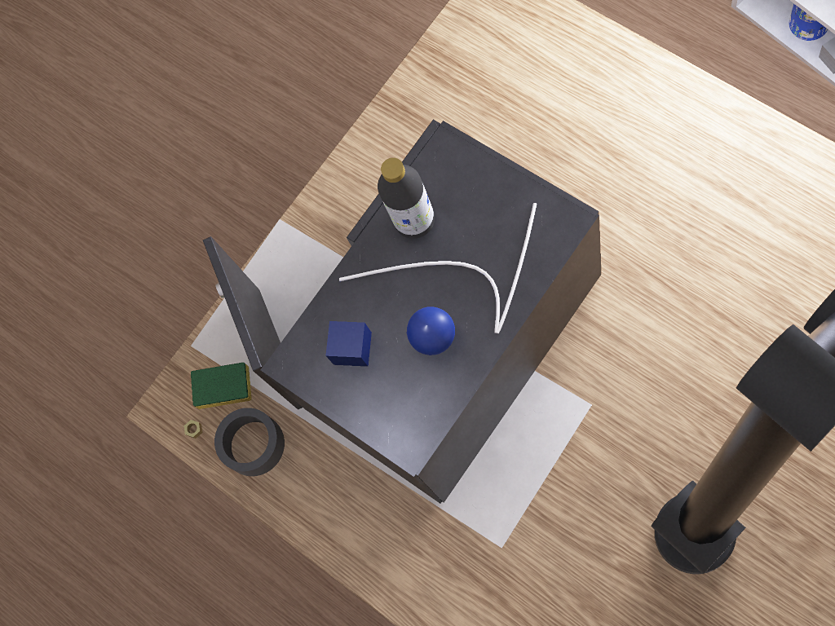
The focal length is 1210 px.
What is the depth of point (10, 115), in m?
2.947
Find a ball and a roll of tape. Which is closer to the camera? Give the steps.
Ball: pixel (430, 331), depth ~ 162.3 cm
Roll of tape: pixel (229, 432), depth ~ 194.4 cm
Comparison: 162.3 < 194.4
Closer to the camera: ball
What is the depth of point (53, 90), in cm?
294.8
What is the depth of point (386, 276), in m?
1.726
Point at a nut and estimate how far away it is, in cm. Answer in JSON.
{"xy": [190, 425], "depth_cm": 198.0}
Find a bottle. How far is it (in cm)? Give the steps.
Pixel: (405, 199)
Edge pixels: (384, 206), (424, 188)
Span in pixels = sqrt((424 - 384)**2 + (206 - 188)**2) = 44 px
True span ~ 5.8 cm
Depth = focal length * true span / span in pixels = 1210 * 5.8 / 44 = 159.5 cm
